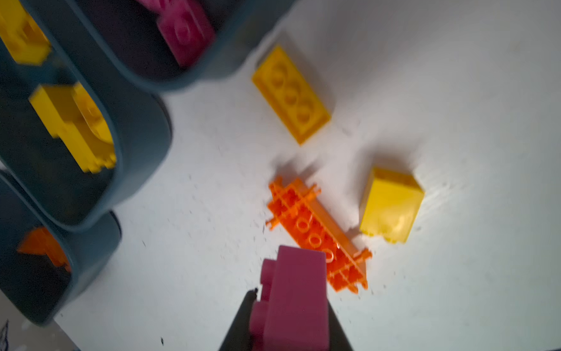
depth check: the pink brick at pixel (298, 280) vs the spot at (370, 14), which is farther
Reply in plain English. In terms of distance to the camera, between the pink brick at pixel (298, 280) and the spot at (370, 14) the larger belongs to the spot at (370, 14).
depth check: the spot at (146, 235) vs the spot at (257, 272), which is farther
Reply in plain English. In terms of distance to the camera, between the spot at (146, 235) and the spot at (257, 272) the larger belongs to the spot at (146, 235).
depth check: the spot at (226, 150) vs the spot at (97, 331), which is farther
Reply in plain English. In terms of distance to the camera, between the spot at (226, 150) and the spot at (97, 331) the larger belongs to the spot at (97, 331).
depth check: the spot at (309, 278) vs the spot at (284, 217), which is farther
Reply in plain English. In terms of distance to the camera, between the spot at (309, 278) and the spot at (284, 217) the larger belongs to the spot at (284, 217).
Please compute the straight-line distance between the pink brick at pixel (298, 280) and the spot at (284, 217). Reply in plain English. The distance from the pink brick at pixel (298, 280) to the spot at (284, 217) is 11.2cm.
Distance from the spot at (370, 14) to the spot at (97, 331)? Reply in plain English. The direct distance between the spot at (97, 331) and the spot at (370, 14) works out to 65.4cm.
